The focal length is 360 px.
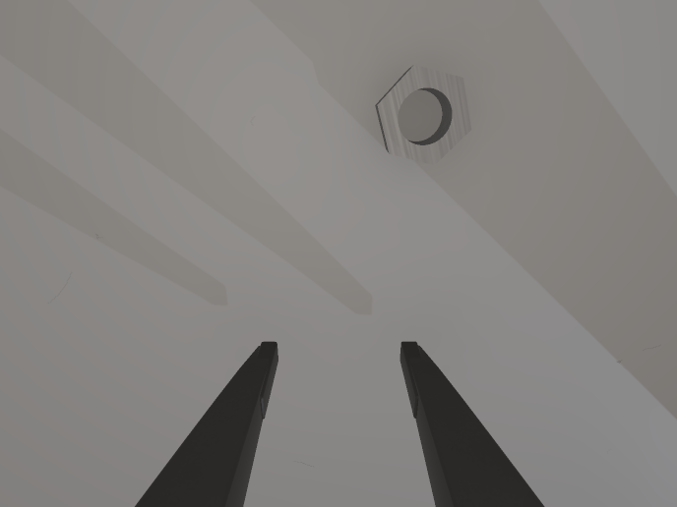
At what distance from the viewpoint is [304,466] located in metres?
0.186

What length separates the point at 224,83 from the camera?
121 millimetres

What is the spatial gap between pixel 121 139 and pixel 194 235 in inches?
1.62

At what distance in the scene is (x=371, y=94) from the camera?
0.395ft

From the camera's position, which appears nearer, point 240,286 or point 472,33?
point 472,33

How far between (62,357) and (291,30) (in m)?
0.169

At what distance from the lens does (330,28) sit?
0.374ft

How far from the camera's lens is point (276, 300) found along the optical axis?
0.151m

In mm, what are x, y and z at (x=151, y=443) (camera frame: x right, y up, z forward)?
(-95, -96, 185)

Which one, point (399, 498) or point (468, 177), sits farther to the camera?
point (399, 498)

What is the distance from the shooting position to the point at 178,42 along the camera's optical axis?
0.117 metres

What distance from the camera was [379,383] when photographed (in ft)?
0.540

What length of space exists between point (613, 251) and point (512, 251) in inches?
1.48

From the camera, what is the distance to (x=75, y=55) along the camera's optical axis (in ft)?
0.393

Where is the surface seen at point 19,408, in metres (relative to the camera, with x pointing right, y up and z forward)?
(-0.156, -0.076, 0.179)

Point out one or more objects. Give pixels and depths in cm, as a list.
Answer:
- nut [448, 126]: 11.2 cm

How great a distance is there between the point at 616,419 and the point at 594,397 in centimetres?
1.8
